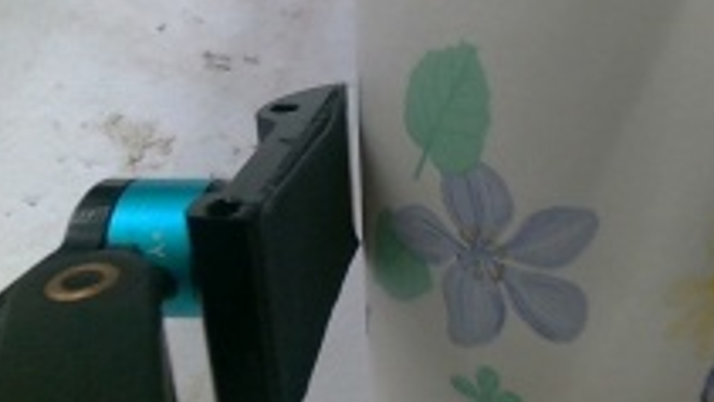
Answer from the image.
Question: Figure out whether the spot at (678, 190) or the spot at (133, 32) is nearer the camera.
Answer: spot at (678, 190)

Question: distance from camera to the spot at (279, 211)? Answer in mm.
Answer: 76

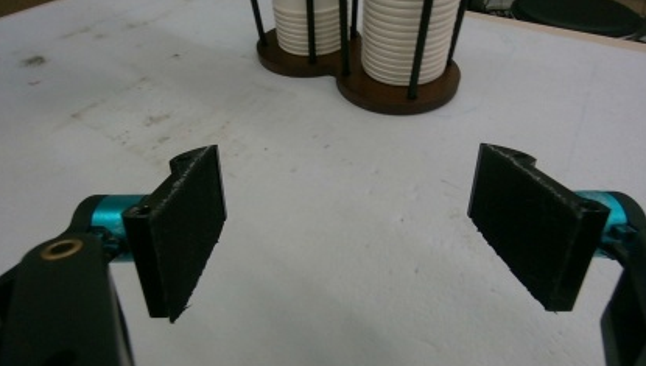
Question: Figure out whether the spot at (355, 80) or the spot at (308, 186) is nearer the camera.
Answer: spot at (308, 186)

Question: distance from camera to the spot at (193, 234)? Answer in mm.
Answer: 90

